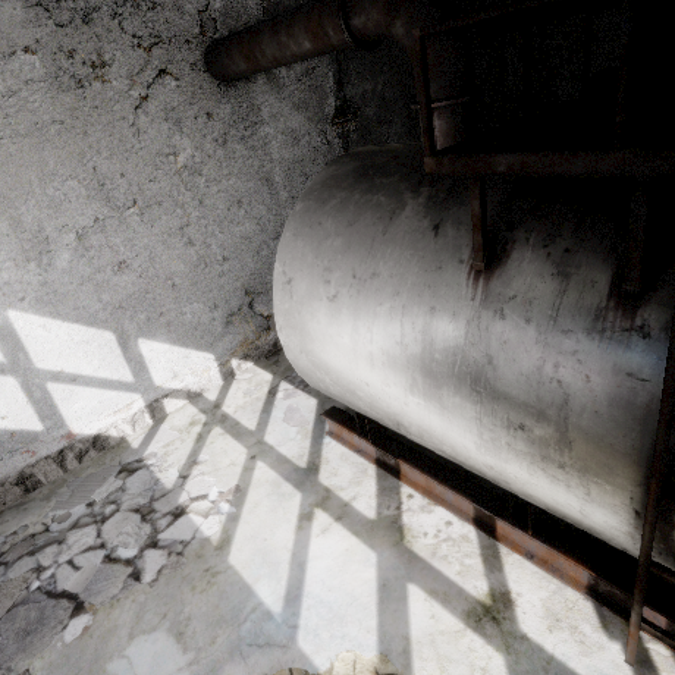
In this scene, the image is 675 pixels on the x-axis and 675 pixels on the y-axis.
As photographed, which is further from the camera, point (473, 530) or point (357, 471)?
point (357, 471)

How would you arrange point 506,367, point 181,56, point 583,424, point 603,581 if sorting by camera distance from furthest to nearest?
point 181,56 → point 603,581 → point 506,367 → point 583,424

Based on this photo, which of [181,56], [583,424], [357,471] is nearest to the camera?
[583,424]

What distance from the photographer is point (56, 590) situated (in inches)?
214

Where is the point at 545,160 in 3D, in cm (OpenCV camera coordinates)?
(112, -96, 249)

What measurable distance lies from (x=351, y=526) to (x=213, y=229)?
5144mm

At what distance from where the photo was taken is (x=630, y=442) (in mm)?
2975

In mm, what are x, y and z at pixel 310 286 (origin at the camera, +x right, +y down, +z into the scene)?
(-296, -566, 5082)

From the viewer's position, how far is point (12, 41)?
215 inches

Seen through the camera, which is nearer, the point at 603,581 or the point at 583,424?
the point at 583,424

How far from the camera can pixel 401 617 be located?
4570 mm

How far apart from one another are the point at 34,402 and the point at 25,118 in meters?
3.85

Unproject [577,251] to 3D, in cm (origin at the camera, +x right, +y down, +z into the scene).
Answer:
(163, -59, 317)

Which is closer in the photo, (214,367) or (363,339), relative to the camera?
(363,339)

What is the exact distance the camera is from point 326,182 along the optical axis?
17.6 ft

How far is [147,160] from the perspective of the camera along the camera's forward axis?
6860 millimetres

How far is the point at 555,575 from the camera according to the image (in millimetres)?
4603

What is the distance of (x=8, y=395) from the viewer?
651 centimetres

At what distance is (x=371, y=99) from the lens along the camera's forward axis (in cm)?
939

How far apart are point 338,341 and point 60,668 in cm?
416

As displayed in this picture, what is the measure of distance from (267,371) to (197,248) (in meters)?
2.58

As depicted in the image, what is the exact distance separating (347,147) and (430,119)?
6.85 meters

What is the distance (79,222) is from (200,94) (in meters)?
2.70
